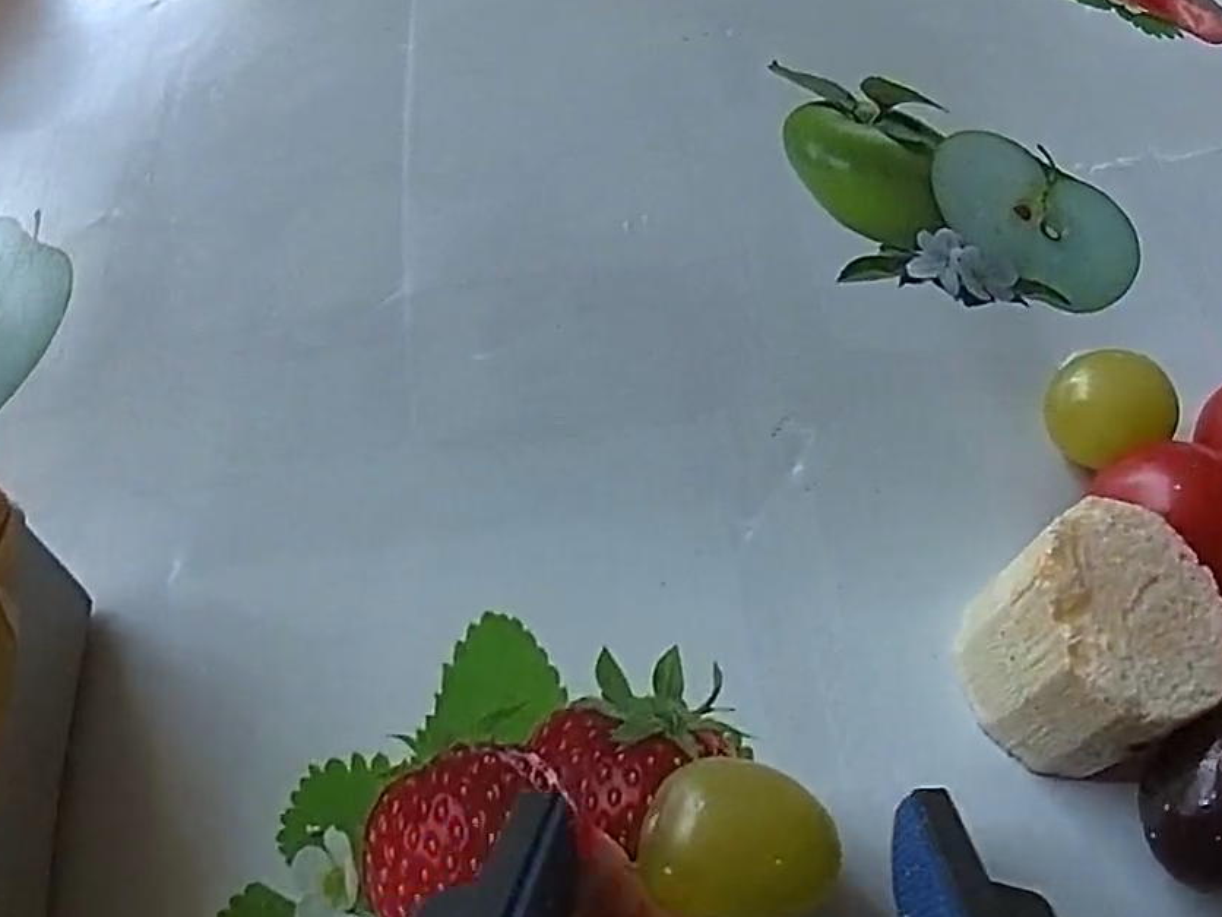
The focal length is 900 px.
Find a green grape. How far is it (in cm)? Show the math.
Position in the image: (741, 846)
Edge pixels: (644, 818), (836, 881)
Apparent size = √((836 − 644)² + (881 − 818)²) = 202 px
Physical size ≈ 2.7 cm
Distance = focal length × physical size / apparent size = 900 × 2.7 / 202 = 12.0 cm
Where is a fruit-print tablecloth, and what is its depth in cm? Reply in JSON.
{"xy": [486, 282], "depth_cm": 16.2}
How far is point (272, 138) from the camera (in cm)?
16.7
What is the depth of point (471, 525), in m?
0.146
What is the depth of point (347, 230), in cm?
16.2
